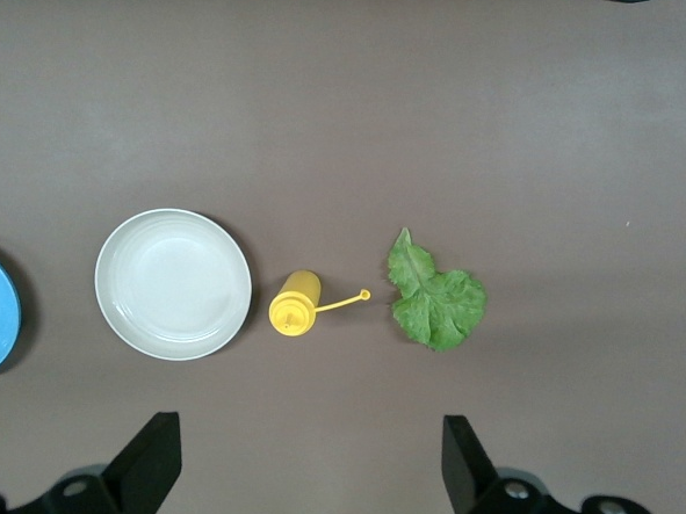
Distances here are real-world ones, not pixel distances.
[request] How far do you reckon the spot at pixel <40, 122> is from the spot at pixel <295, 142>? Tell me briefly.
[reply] About 0.320 m.
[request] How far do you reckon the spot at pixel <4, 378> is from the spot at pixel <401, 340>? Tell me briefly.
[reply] About 0.547 m.
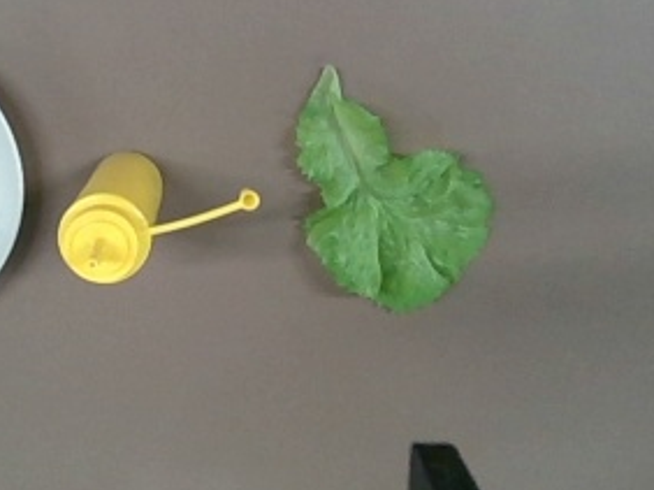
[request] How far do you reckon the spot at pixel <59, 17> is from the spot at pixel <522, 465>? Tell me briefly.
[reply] About 0.450 m.
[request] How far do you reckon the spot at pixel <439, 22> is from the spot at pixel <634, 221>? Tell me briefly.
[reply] About 0.194 m.
